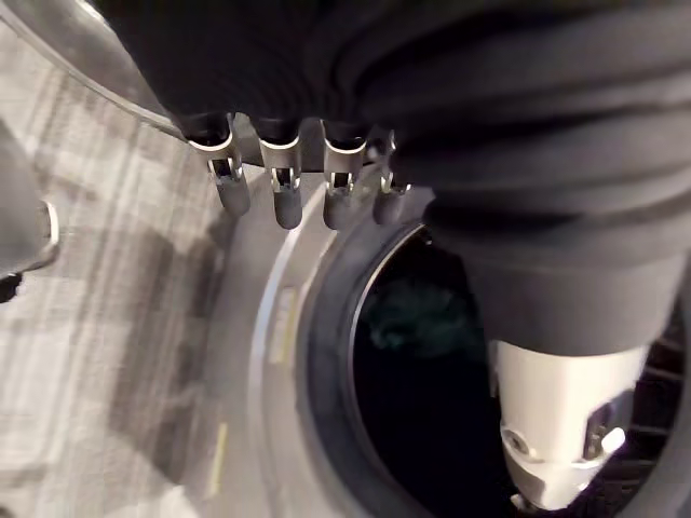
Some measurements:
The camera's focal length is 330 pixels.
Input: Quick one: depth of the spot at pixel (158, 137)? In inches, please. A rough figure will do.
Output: 22 inches
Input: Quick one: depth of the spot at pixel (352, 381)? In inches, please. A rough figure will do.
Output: 16 inches
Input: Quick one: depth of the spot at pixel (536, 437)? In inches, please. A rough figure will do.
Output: 3 inches
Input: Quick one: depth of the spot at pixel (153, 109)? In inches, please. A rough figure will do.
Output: 11 inches
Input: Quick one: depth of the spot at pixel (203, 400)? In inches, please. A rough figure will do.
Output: 22 inches
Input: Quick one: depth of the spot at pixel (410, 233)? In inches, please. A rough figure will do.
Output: 16 inches
